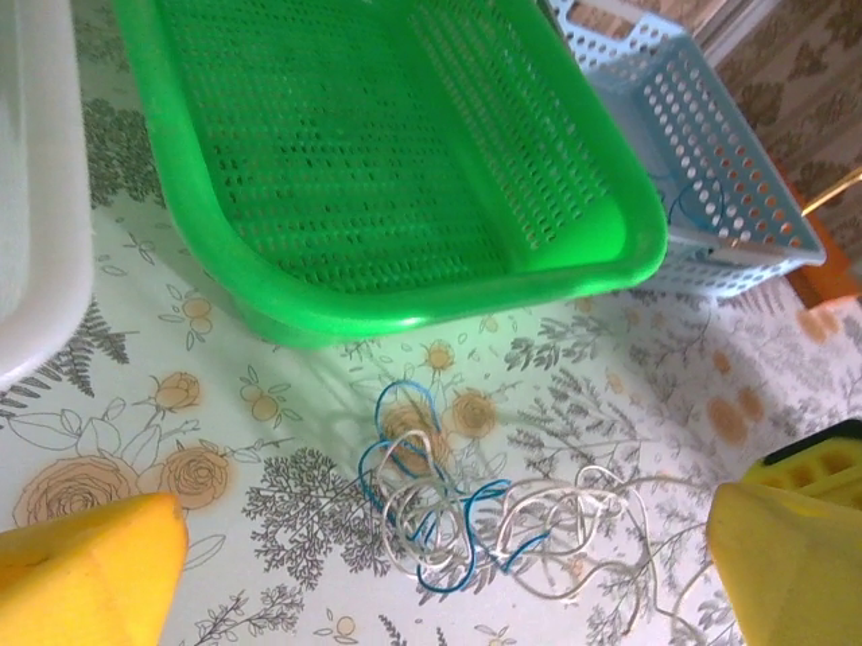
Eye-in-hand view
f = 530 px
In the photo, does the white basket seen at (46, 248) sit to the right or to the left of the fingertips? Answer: left
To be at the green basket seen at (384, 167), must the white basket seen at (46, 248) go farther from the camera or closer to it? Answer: farther
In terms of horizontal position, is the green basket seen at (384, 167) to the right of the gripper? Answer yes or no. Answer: no
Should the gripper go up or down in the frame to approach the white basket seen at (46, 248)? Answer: up
